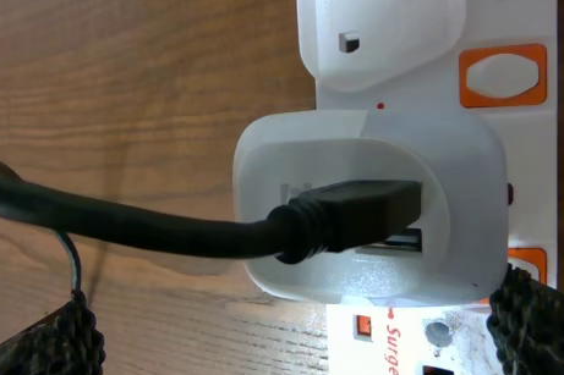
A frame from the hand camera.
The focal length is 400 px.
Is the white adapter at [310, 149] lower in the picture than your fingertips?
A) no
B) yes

A) no

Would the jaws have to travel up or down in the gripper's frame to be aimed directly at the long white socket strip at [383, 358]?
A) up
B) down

B) down

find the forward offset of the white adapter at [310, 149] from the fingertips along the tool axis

1.7 centimeters

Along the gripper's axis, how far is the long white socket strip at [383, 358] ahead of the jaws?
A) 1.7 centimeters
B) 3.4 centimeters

A) 1.7 centimeters

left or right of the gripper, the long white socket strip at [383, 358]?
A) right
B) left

A) right

